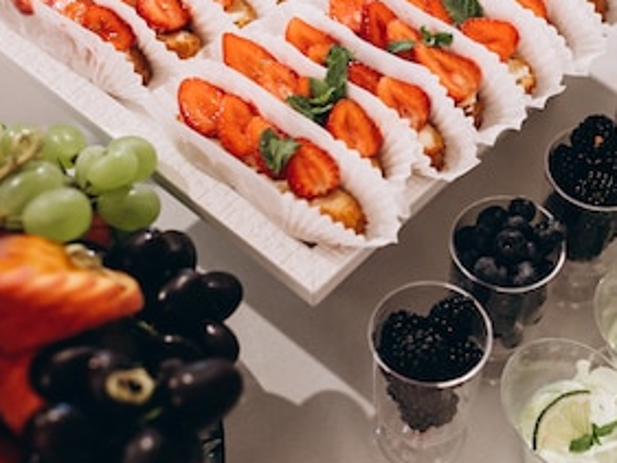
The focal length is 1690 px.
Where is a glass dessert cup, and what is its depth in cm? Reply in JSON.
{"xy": [435, 398], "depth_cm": 68.0}
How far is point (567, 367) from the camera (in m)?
0.713
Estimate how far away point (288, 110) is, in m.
0.718
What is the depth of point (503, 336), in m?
0.730
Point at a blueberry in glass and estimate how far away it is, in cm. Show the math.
Position in the image: (508, 262)
Edge pixels: (503, 198), (512, 347)
Span in pixels = sqrt((512 - 503)**2 + (347 - 198)**2) = 149 px
True span ~ 6.2 cm
Depth = focal length * true span / span in pixels = 1690 * 6.2 / 149 = 70.3 cm
